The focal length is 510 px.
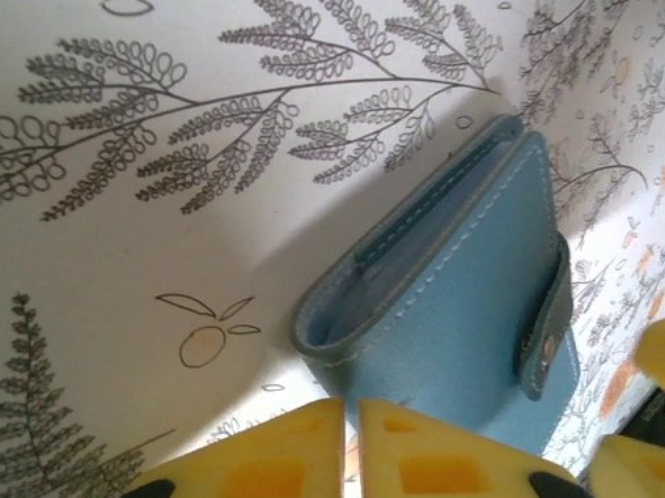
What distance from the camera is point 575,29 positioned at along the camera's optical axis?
0.449 ft

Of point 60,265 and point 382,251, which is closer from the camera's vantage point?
point 60,265

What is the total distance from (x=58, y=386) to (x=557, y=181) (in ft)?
0.48

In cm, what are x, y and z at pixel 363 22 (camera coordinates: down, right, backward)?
(-4.0, 0.5, -8.8)

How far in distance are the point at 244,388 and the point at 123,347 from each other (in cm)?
2.8

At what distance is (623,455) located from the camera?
0.360 ft

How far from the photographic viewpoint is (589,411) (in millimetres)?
278

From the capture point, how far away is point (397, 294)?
9.2 cm

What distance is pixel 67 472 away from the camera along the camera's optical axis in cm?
8.0

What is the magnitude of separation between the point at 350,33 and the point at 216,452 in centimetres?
7.0

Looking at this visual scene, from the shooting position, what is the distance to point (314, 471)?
0.07 meters

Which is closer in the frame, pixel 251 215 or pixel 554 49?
pixel 251 215

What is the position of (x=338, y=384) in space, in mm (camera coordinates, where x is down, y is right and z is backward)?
(24, 1, -92)

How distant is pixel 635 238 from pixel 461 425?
6.56 inches

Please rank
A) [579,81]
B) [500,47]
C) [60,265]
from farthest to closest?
[579,81] > [500,47] > [60,265]

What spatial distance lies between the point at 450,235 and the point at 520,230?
0.081 ft

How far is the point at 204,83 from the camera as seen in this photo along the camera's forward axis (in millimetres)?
73

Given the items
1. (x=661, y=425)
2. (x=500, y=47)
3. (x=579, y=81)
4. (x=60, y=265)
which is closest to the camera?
(x=60, y=265)

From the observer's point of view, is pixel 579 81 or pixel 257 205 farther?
pixel 579 81

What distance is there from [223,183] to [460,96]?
0.200 ft

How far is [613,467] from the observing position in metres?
0.11

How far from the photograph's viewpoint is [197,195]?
3.09 inches

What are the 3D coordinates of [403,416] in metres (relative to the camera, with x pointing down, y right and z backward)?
(0.027, 0.011, -0.081)
